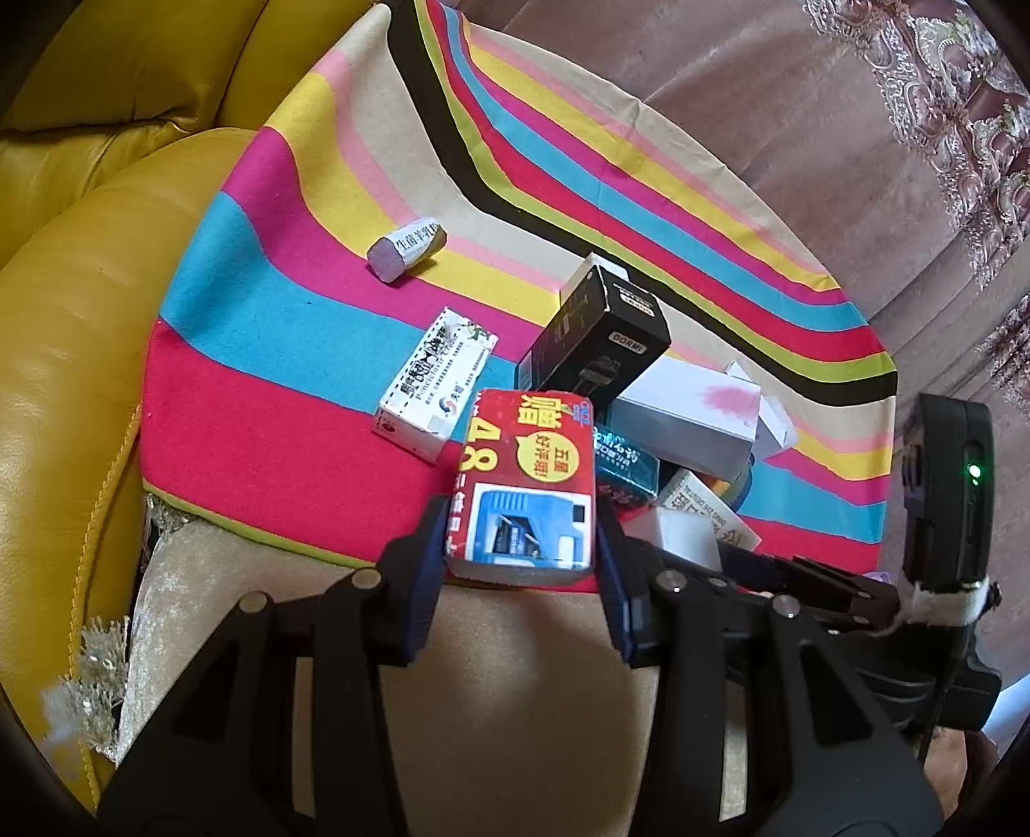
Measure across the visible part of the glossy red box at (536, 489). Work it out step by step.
Physical size ~ 4.0 cm
Endpoints: (454, 485), (595, 492)
Apparent size = sqrt((595 - 454)**2 + (492 - 485)**2) = 141 px
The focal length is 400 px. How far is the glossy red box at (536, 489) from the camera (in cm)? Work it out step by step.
Distance = focal length * physical size / apparent size = 400 * 4.0 / 141 = 11.3 cm
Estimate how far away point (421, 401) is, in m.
0.17
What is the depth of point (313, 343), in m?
0.18
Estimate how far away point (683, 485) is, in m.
0.21
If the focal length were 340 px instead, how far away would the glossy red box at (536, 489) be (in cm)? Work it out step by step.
Distance = focal length * physical size / apparent size = 340 * 4.0 / 141 = 9.6 cm
